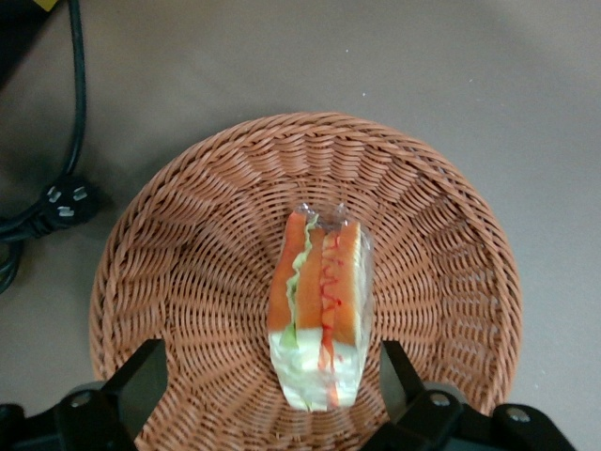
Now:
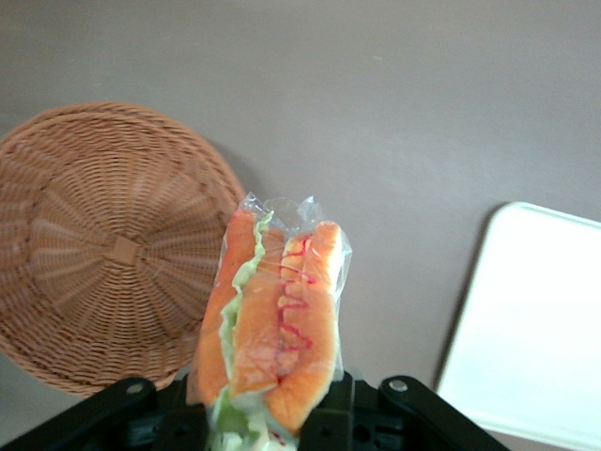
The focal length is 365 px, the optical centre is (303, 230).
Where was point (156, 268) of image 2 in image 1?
hidden
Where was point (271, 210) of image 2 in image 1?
moved
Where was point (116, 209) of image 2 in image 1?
hidden
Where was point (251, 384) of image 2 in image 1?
moved
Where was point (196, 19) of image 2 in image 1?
[516, 77]
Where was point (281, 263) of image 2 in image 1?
moved
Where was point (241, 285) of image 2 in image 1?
moved
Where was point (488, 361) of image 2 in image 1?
out of view
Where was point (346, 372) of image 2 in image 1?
on the gripper
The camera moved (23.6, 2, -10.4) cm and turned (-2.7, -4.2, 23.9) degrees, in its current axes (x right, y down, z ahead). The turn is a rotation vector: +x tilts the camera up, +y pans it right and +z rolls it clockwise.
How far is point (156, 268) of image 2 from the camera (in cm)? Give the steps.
In image 1: hidden, so can't triangulate
Depth ≈ 39.1 cm
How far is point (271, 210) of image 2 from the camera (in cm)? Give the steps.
In image 1: it moved, so can't triangulate
Depth ≈ 17.0 cm
